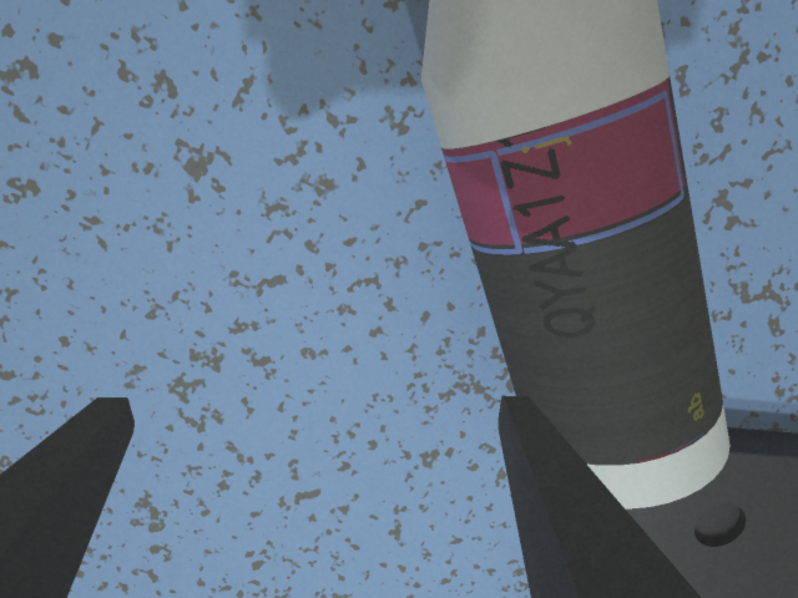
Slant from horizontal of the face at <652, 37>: 43 degrees
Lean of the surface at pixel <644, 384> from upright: 89 degrees
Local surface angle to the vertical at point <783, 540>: 90 degrees
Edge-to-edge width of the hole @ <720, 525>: 2 centimetres
